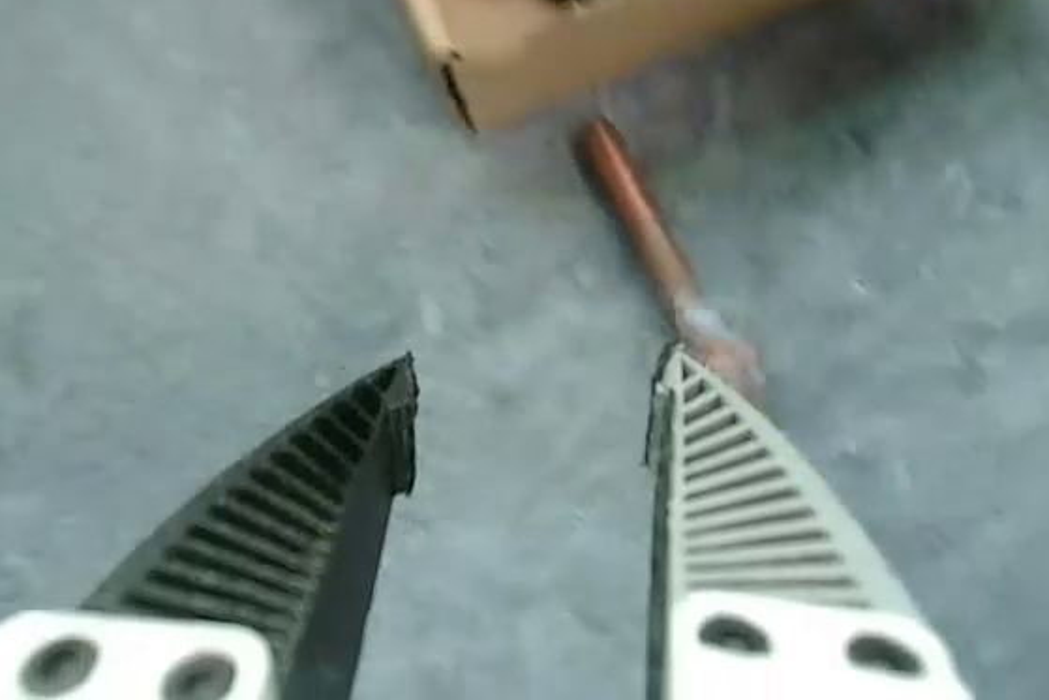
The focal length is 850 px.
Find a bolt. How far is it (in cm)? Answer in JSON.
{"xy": [644, 241], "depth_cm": 20.2}
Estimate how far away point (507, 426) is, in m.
0.207
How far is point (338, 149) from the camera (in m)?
0.229
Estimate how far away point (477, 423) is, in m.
0.208
